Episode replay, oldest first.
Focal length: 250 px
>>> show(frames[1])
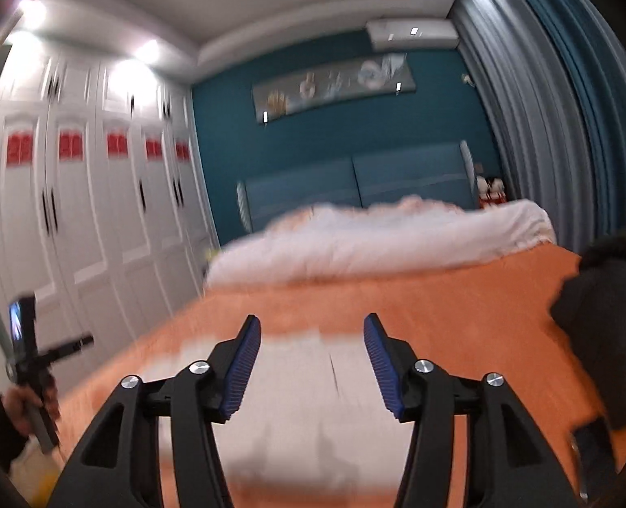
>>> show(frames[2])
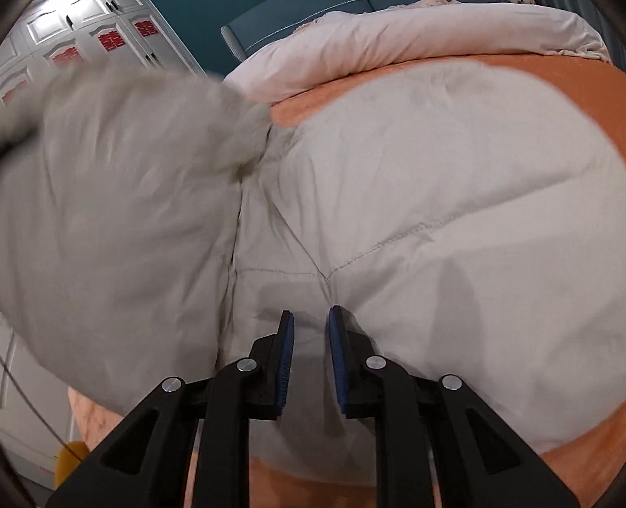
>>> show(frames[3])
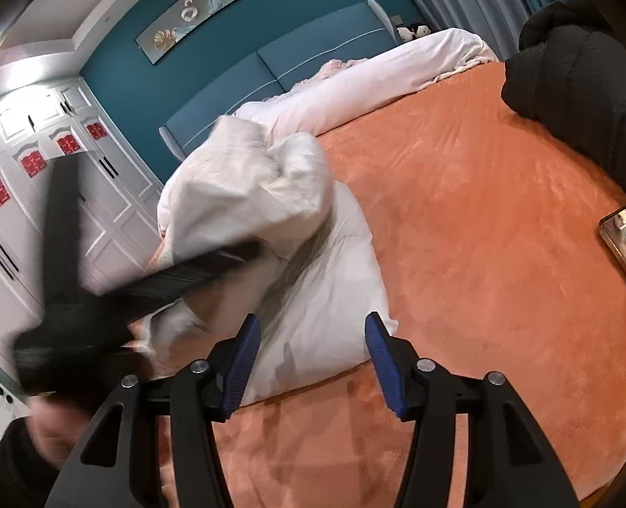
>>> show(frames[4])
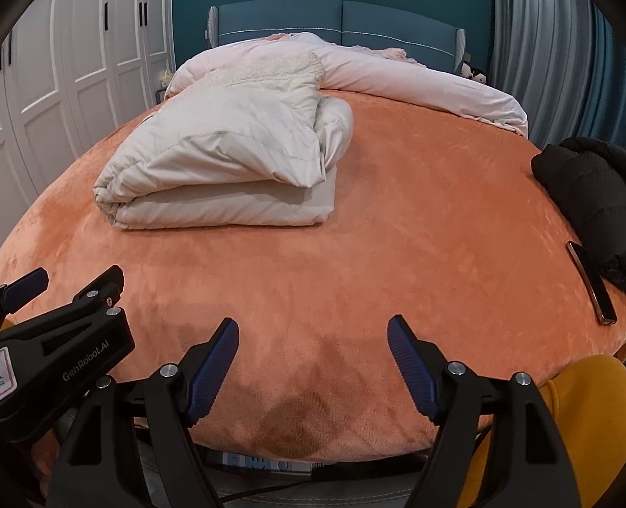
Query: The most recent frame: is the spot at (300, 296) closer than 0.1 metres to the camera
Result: Nope.
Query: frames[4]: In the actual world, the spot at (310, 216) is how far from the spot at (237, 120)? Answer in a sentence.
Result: Taking depth into account, the spot at (310, 216) and the spot at (237, 120) are 0.12 metres apart.
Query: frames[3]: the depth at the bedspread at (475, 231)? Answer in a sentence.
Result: By my estimate, the bedspread at (475, 231) is 0.22 metres from the camera.
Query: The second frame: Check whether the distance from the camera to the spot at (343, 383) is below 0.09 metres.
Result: Yep.
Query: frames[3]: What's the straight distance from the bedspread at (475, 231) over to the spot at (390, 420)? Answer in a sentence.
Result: The 3D distance between the bedspread at (475, 231) and the spot at (390, 420) comes to 0.19 metres.
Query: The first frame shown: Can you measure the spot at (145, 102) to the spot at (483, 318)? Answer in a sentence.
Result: The spot at (145, 102) and the spot at (483, 318) sit about 2.45 metres from each other.
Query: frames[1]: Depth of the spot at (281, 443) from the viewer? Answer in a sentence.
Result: The range from the camera to the spot at (281, 443) is 0.27 metres.
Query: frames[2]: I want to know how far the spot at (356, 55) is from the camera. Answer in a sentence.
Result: By my estimate, the spot at (356, 55) is 0.56 metres from the camera.
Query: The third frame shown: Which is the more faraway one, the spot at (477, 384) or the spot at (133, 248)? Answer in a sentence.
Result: For the spot at (477, 384) versus the spot at (133, 248), the deeper object is the spot at (133, 248).
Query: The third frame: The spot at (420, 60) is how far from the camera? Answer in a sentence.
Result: Looking through the camera, the spot at (420, 60) is about 0.65 metres away.
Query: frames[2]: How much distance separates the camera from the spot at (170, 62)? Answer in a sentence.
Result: The spot at (170, 62) appears at a camera distance of 1.27 metres.
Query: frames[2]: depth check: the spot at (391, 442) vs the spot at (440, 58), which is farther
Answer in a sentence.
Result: Of the spot at (391, 442) and the spot at (440, 58), the camera is farther from the spot at (440, 58).
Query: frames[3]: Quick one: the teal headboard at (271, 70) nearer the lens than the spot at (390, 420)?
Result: Nope.
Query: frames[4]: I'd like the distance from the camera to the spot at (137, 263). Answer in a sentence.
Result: Looking through the camera, the spot at (137, 263) is about 0.22 metres away.
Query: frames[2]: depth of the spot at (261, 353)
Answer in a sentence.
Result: The spot at (261, 353) has a depth from the camera of 0.08 metres.
